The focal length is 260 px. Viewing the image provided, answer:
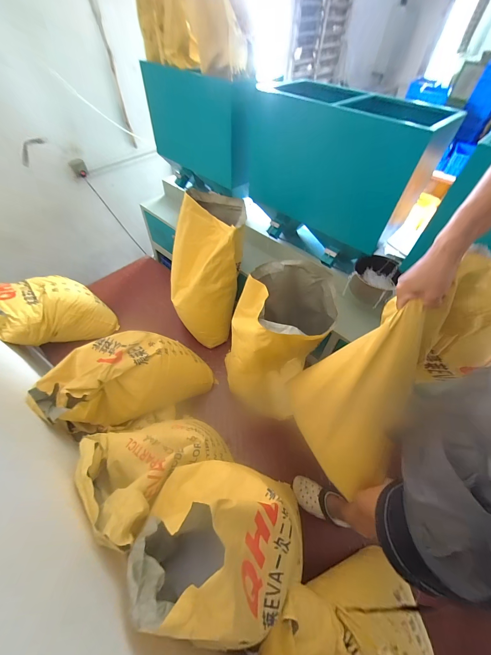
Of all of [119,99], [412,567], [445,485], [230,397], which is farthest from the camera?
[119,99]

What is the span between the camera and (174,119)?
117.8cm

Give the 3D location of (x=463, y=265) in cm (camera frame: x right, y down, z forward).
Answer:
(33.4, -9.4, 39.2)

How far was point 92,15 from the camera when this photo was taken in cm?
115.9

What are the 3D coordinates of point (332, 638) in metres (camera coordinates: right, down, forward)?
(0.197, 0.706, 0.582)

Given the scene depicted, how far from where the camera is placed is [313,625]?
58.7 cm

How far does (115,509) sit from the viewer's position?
20.87 inches

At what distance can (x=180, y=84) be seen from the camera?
105.0cm

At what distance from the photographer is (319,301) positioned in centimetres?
101.6

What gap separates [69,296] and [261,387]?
103.3 cm

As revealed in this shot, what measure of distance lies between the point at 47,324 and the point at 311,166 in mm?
1332

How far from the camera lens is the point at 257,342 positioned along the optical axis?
2.654 ft

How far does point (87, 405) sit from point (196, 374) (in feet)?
1.43

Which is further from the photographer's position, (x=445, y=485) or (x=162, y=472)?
(x=162, y=472)

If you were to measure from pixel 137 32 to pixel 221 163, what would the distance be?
0.94 metres

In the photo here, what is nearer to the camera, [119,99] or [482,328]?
[482,328]

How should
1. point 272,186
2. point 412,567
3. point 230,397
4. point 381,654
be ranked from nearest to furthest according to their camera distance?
point 412,567 < point 381,654 < point 272,186 < point 230,397

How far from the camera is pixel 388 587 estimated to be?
747 mm

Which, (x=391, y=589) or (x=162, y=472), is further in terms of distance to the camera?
(x=391, y=589)

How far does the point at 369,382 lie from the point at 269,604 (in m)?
0.50

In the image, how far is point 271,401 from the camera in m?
1.00

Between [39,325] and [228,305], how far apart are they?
0.84 metres

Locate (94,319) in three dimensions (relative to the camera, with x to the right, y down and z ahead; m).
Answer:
(-0.787, -0.044, 1.339)
